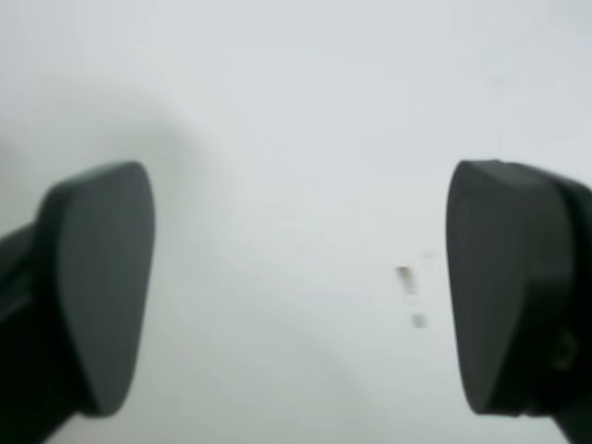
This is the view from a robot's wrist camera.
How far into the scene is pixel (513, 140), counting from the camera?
200 mm

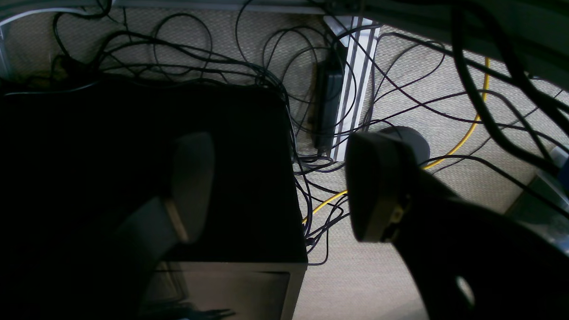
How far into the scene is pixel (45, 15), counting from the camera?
532 mm

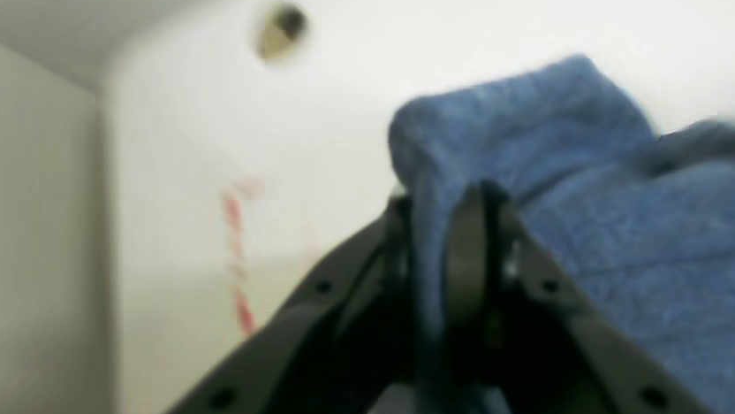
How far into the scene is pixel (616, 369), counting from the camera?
61 mm

